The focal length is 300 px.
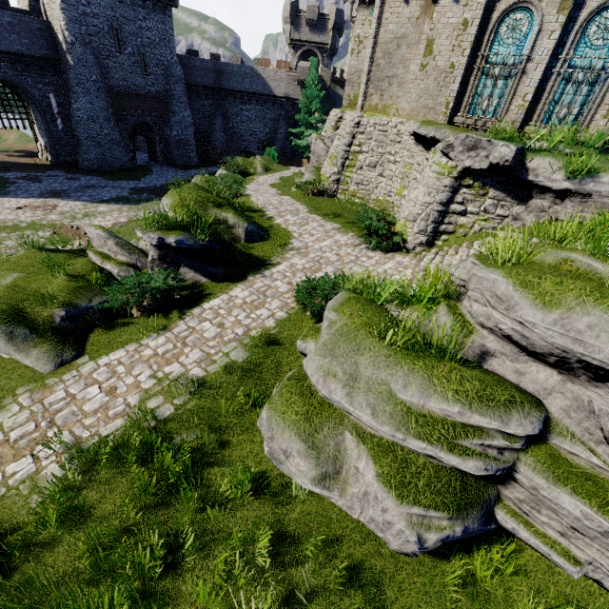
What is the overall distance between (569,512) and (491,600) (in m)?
1.88

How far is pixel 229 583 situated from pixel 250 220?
35.6 feet

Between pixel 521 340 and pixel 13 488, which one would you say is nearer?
pixel 521 340

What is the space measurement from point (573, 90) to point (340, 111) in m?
12.5

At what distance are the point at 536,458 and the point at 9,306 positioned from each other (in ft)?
33.5

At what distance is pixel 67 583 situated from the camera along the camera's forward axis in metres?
3.80

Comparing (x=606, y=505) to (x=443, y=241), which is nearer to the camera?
(x=606, y=505)

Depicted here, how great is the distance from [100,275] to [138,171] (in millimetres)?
27641

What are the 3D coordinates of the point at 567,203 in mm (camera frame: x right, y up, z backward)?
(8384, 3229, -9703)

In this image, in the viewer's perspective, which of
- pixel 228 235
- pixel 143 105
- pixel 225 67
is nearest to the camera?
pixel 228 235

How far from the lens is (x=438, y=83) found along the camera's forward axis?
14500mm

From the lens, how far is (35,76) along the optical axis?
26.7 metres

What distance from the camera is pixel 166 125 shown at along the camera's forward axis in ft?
110

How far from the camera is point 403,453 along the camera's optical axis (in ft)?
13.7

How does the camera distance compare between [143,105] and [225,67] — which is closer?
[143,105]

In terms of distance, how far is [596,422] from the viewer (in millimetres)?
3887

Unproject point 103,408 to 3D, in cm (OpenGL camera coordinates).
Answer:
(-391, -202, -591)

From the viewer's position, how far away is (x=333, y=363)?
445 cm

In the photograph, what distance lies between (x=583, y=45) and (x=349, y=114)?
386 inches

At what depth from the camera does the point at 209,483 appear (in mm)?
5262

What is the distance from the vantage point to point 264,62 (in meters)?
38.3

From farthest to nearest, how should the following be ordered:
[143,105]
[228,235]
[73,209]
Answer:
[143,105]
[73,209]
[228,235]

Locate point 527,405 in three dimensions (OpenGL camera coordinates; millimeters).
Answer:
(2868, -1303, -3914)
